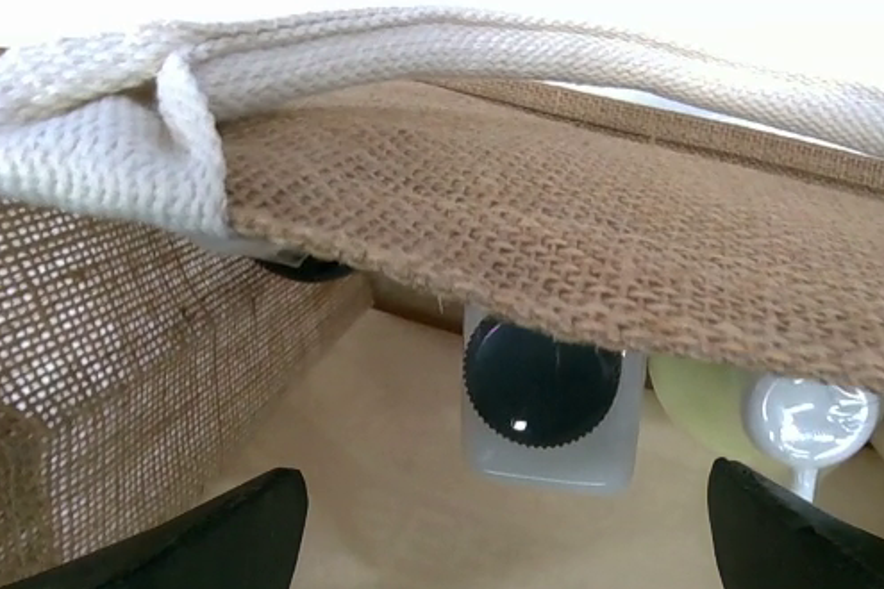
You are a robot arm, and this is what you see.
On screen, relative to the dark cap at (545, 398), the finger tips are lower.
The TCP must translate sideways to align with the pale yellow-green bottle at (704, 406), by 5.6 cm right.
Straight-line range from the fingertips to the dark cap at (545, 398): 2.1 cm.
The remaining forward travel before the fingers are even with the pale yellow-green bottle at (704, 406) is 4.7 cm.
